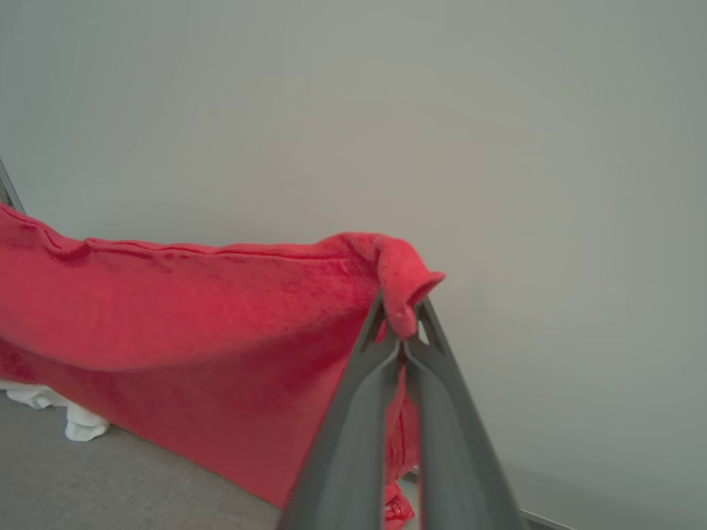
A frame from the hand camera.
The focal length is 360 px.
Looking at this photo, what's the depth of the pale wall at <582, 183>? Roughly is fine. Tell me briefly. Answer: Estimated at 247 millimeters.
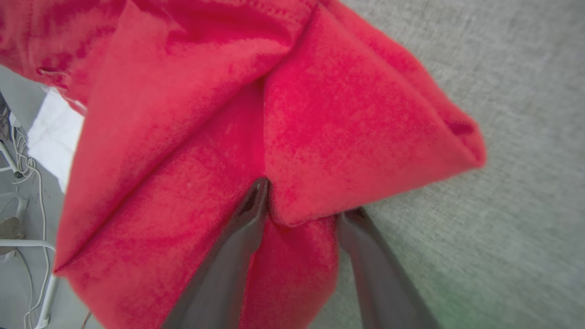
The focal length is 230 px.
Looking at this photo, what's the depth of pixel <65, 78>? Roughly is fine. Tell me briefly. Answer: Estimated at 120 millimeters.
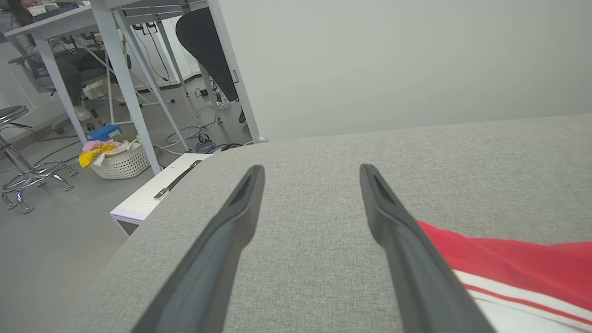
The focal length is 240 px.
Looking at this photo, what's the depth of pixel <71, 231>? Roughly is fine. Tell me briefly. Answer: Estimated at 1045 millimeters.
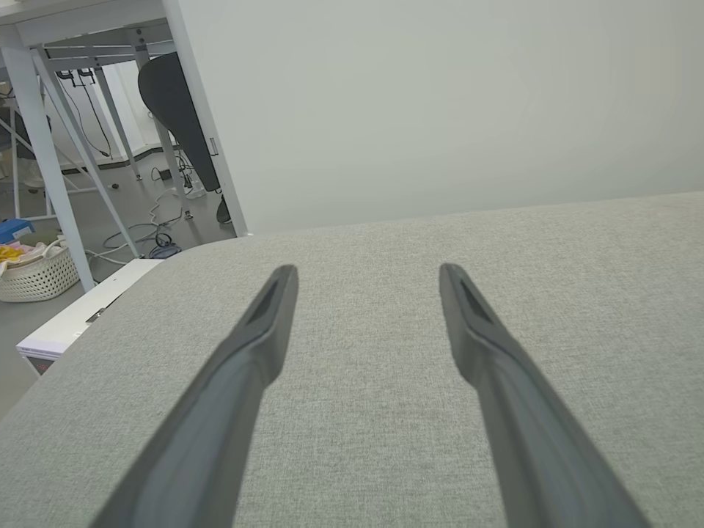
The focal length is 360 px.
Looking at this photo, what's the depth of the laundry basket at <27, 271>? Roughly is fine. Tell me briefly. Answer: Estimated at 1119 millimeters.
